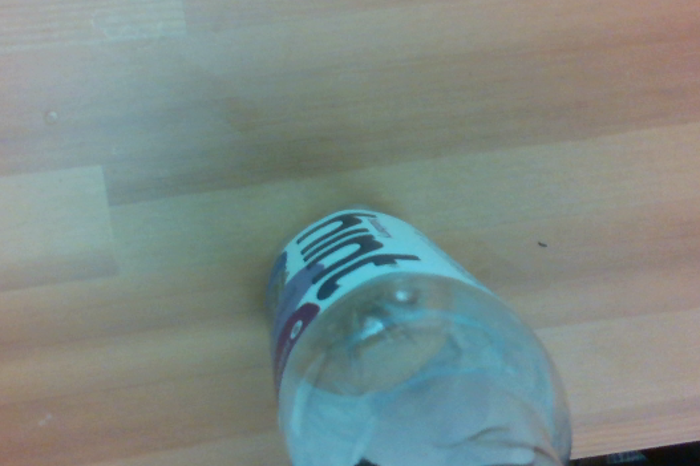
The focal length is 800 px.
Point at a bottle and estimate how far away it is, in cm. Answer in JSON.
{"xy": [421, 398], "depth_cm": 15.3}
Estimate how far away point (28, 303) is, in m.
0.298
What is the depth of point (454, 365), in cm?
16.2
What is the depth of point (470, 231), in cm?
30.7
